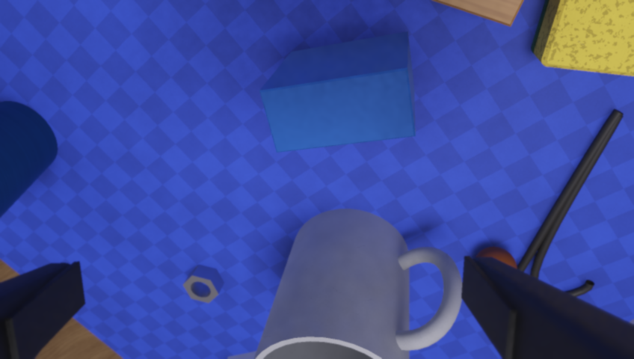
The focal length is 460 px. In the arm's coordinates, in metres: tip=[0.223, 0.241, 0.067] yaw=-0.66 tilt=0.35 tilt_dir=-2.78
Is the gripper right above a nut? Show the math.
Nut: at (201, 289)
Going straight down, the gripper lands at: (328, 131)
Gap right in the image ~ -0.111 m
Gap up in the image ~ -0.176 m
Image right, in the arm's axes = (cos(yaw), sin(yaw)) = (cos(-0.66), sin(-0.66)) = (0.790, -0.613)
Image up, in the arm's axes = (-sin(yaw), cos(yaw)) = (0.613, 0.790)
Move = gap right * image right + gap up * image up = -0.111 * (0.790, -0.613) + (-0.176) * (0.613, 0.790) = (-0.196, -0.071) m
New position = tip + move = (0.223, 0.241) + (-0.196, -0.071) = (0.027, 0.170) m
Distance to move = sqrt((-0.196)**2 + (-0.071)**2) = 0.208 m
Lined up (within 0.02 m)? 0.208 >= 0.02, so no
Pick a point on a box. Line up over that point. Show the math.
Box: at (342, 94)
Going straight down, the gripper lands at: (328, 131)
Gap right in the image ~ 0.007 m
Gap up in the image ~ 0.018 m
Image right, in the arm's axes = (cos(yaw), sin(yaw)) = (cos(-0.66), sin(-0.66)) = (0.790, -0.613)
Image up, in the arm's axes = (-sin(yaw), cos(yaw)) = (0.613, 0.790)
Move = gap right * image right + gap up * image up = 0.007 * (0.790, -0.613) + 0.018 * (0.613, 0.790) = (0.017, 0.010) m
New position = tip + move = (0.223, 0.241) + (0.017, 0.010) = (0.240, 0.251) m
Distance to move = sqrt(0.017**2 + 0.010**2) = 0.01972 m
Already lined up (within 0.02 m)? 0.01972 < 0.02, so yes
